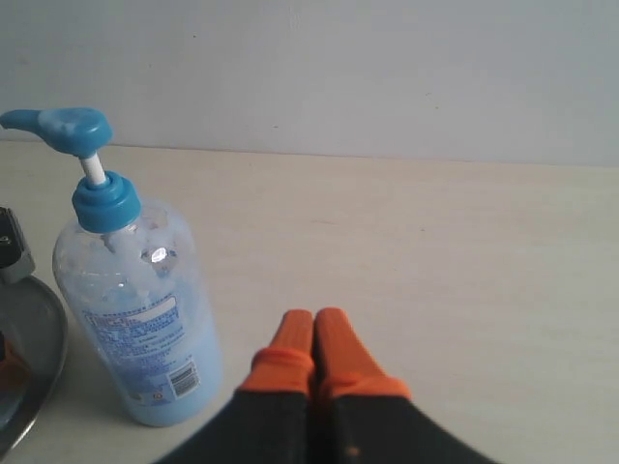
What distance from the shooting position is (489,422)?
0.39 metres

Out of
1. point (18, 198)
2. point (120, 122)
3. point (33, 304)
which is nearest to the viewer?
point (33, 304)

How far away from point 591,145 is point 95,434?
64.5cm

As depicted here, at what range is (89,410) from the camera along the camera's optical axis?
0.40 metres

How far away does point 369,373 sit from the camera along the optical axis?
0.281 ft

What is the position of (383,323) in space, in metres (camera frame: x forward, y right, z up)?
(0.459, 0.073, -0.106)

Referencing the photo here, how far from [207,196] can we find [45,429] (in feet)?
1.01

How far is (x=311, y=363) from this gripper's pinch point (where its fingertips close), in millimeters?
22

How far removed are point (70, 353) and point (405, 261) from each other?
34.1cm

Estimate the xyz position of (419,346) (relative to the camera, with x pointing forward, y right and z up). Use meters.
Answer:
(0.439, 0.103, -0.123)

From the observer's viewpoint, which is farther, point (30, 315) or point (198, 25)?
point (198, 25)

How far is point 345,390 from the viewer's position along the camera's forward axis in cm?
8.0

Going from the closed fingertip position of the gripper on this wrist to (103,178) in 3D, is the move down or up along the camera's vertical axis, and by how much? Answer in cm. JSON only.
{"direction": "up", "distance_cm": 5.3}

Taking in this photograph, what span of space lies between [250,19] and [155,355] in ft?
1.31

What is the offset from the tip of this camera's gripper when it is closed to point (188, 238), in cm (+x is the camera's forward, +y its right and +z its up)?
(20.0, -8.2, 1.7)

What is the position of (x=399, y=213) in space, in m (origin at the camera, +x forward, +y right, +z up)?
(0.579, 0.112, 0.000)

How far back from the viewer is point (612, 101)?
0.58 meters

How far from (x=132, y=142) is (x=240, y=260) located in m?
0.29

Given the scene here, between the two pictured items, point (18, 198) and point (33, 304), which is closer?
point (33, 304)

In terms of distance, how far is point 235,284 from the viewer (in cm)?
49.8

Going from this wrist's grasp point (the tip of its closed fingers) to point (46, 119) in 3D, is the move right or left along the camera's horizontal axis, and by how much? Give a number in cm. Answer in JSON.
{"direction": "left", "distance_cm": 13.5}

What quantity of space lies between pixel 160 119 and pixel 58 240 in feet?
1.29

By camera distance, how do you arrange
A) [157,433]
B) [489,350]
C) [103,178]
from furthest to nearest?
[489,350] > [157,433] > [103,178]

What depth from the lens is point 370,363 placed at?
3.54 inches

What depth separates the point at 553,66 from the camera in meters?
0.56

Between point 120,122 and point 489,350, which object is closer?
point 489,350

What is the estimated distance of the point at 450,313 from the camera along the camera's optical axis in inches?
18.38
